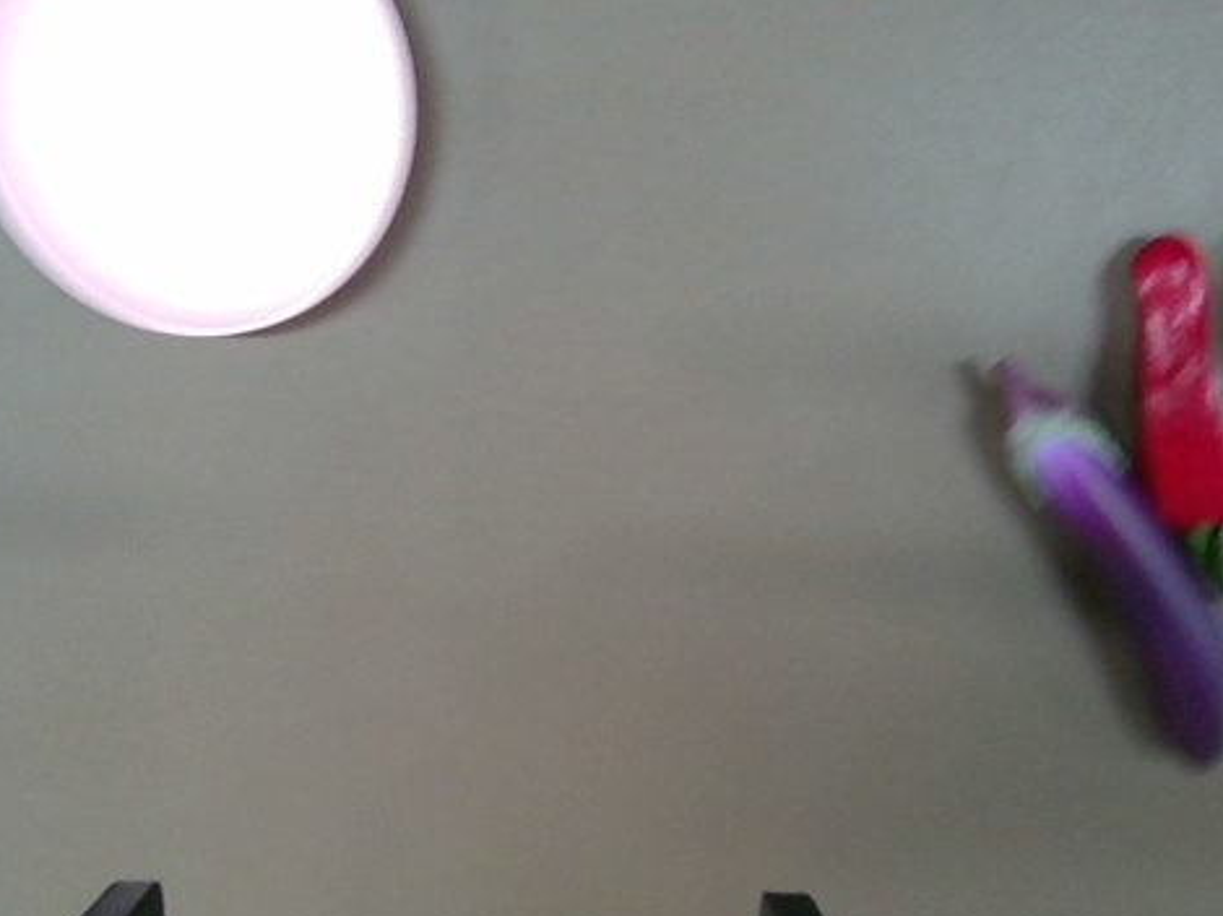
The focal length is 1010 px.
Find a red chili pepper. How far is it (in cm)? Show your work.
Location: (1190, 464)
Edge pixels: (1147, 245), (1202, 523)
Apparent span = √((1202 − 1147)² + (523 − 245)²) = 283 px
True span ≈ 13.4 cm
Distance = focal length × true span / apparent span = 1010 × 13.4 / 283 = 47.8 cm
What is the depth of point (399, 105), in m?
0.44
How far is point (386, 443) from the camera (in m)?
0.51
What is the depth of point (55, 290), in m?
0.49
